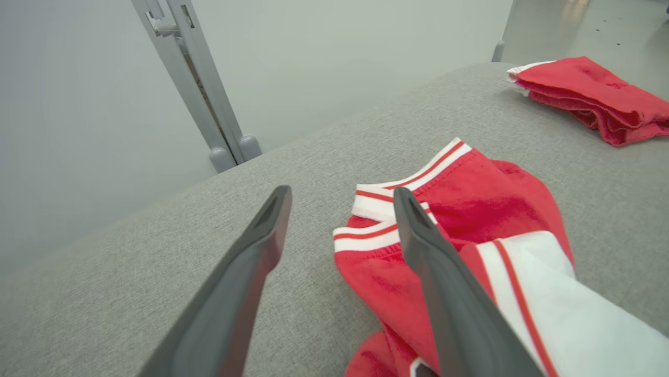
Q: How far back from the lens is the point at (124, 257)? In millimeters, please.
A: 219
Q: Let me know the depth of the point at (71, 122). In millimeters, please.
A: 401
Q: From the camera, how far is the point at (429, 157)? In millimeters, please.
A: 269
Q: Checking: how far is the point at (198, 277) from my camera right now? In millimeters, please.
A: 194
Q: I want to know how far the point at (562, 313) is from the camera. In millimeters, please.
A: 104
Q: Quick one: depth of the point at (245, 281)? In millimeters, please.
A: 68
